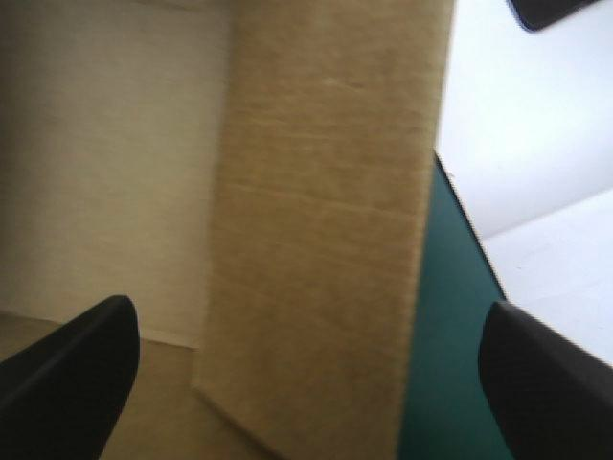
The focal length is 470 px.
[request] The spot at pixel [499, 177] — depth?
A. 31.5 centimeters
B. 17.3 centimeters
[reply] A
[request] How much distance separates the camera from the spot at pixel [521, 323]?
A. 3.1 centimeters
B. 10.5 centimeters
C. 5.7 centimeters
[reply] B
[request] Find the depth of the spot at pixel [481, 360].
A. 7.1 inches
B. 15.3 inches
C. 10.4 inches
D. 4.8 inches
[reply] D
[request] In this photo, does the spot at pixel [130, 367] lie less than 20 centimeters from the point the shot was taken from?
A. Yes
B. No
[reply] A
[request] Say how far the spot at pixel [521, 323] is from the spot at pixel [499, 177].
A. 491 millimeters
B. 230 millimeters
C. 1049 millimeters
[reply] B
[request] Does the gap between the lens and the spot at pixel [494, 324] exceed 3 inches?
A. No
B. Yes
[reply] B
